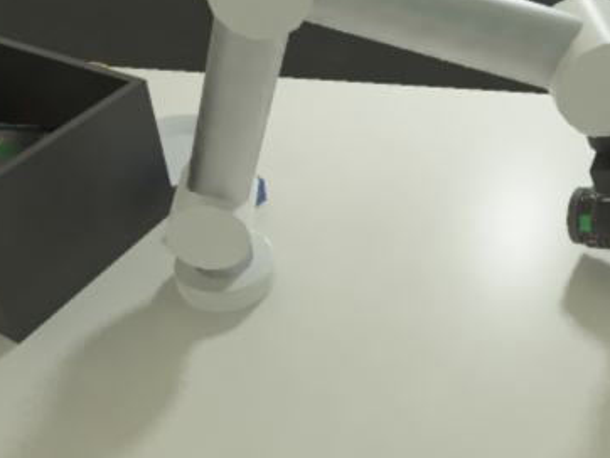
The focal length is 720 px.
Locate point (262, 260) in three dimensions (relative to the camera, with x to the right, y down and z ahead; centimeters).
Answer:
(-5.6, 4.0, 94.2)

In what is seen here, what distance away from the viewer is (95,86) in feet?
3.277

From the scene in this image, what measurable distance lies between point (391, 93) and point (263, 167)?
306mm

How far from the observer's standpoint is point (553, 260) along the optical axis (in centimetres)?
95.1

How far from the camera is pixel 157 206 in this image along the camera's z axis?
3.453 ft

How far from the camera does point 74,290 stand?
3.159 ft

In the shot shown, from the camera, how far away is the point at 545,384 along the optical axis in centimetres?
80.5

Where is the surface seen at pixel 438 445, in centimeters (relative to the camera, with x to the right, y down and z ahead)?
(14.0, 22.6, 75.9)

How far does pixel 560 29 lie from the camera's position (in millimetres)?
685

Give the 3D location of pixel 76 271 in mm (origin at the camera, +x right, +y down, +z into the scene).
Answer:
(-298, 55, 955)

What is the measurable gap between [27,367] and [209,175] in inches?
12.78

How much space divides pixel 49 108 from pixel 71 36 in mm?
654

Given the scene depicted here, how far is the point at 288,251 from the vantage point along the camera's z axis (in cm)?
100.2

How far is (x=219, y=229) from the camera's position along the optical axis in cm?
84.5

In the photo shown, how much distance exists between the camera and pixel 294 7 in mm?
663
